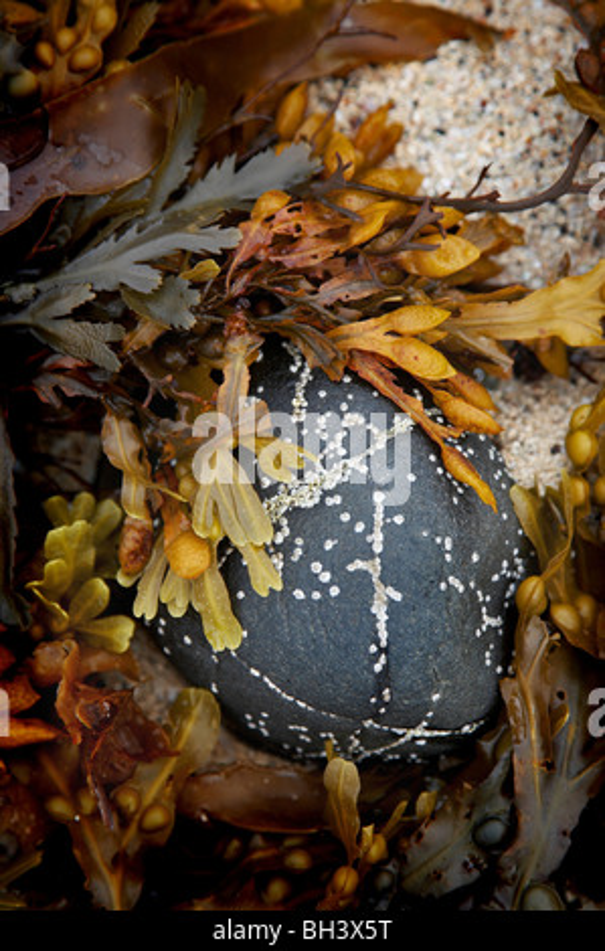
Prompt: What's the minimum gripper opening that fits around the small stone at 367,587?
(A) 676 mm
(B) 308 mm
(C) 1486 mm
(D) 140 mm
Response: D

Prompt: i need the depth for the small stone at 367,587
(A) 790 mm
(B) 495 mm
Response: B

